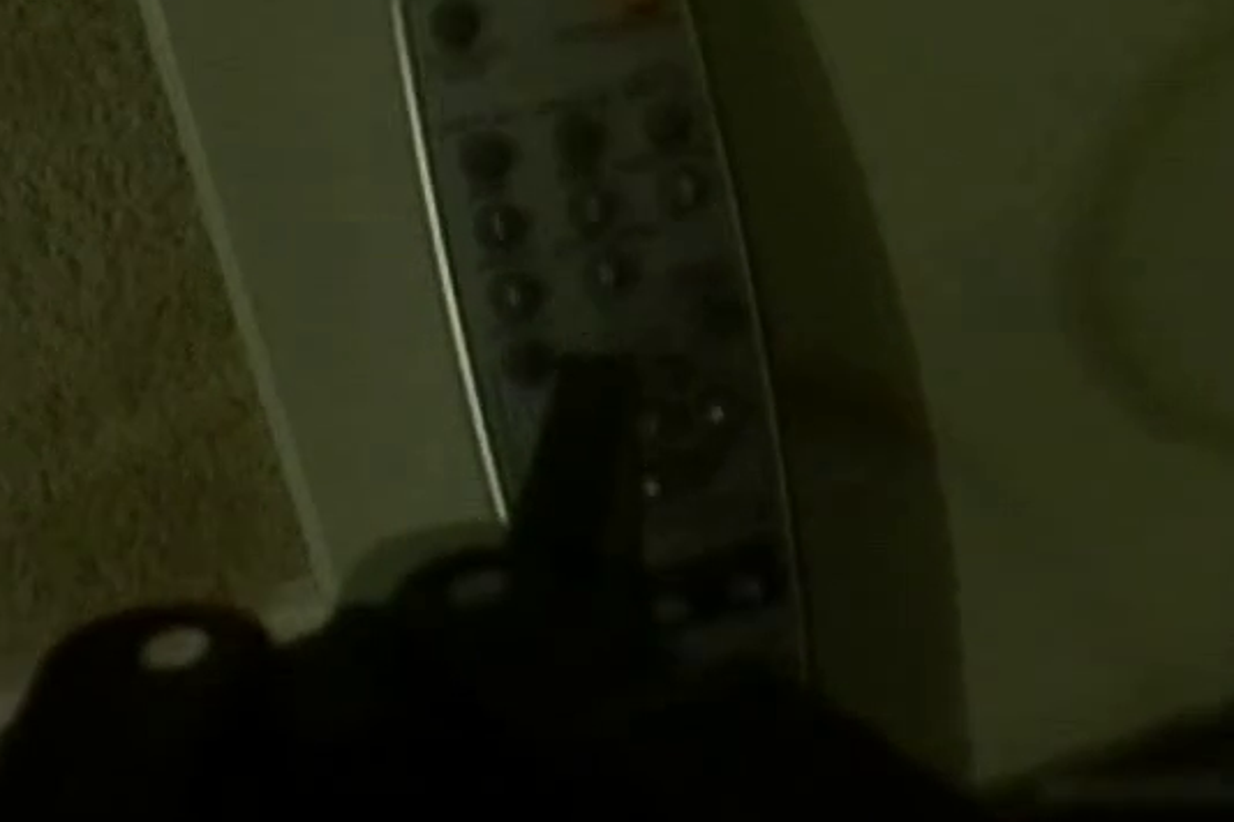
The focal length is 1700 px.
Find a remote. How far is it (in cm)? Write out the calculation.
Pixel: (576, 176)
Opposite edges: (455, 344), (752, 286)
Span in pixels = √((752 - 455)² + (344 - 286)²) = 303 px
Physical span ≈ 4.5 cm
Depth = focal length · physical span / span in pixels = 1700 · 4.5 / 303 = 25.2 cm
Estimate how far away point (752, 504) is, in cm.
26.2
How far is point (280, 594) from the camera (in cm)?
100.1
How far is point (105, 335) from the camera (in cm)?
96.2
